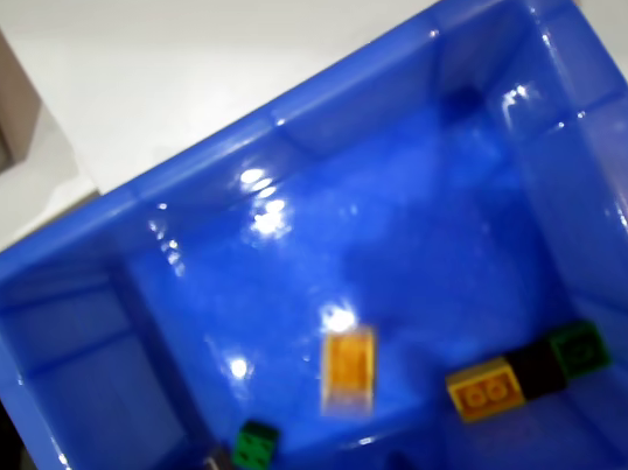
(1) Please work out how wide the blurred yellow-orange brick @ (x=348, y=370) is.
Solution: around 25 millimetres
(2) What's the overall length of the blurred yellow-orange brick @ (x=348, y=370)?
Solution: around 40 millimetres
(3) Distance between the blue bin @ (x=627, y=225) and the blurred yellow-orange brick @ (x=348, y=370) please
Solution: around 133 millimetres
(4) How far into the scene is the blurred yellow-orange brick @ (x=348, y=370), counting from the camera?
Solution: around 195 millimetres
